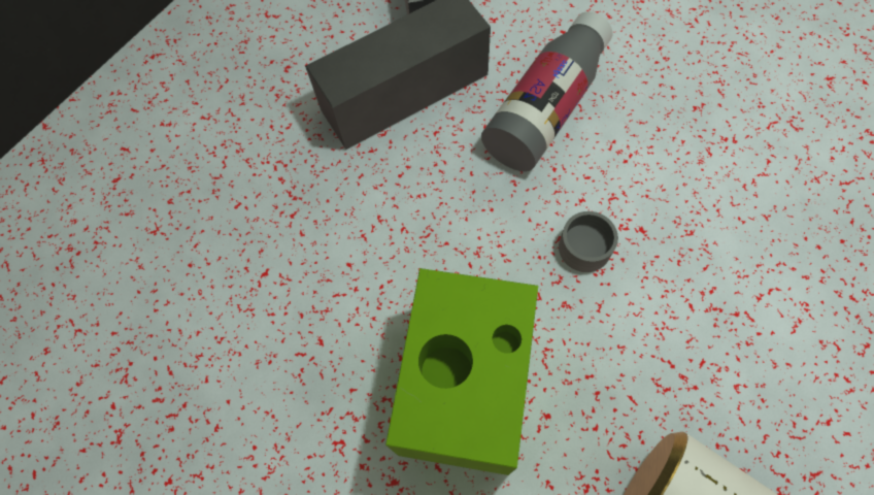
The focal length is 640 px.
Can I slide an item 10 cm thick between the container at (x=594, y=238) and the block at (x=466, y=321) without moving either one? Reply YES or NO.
NO.
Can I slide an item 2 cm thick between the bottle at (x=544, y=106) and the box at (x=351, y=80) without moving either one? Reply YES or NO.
YES.
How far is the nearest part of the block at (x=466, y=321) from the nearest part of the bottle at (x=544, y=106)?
10 cm.
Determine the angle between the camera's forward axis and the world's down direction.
23°.
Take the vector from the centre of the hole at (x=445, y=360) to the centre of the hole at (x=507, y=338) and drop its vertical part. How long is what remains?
3 cm.
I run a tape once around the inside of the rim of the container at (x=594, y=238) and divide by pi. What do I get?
3 cm.
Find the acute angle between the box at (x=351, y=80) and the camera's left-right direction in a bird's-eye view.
31°.
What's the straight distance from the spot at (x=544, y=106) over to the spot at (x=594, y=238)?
9 cm.
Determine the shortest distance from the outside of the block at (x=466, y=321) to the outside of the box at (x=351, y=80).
13 cm.
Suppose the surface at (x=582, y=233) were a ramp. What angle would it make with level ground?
0°.
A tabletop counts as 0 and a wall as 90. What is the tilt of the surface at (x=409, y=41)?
0°.
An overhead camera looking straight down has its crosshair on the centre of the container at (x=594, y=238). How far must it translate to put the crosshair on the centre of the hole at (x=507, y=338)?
10 cm.
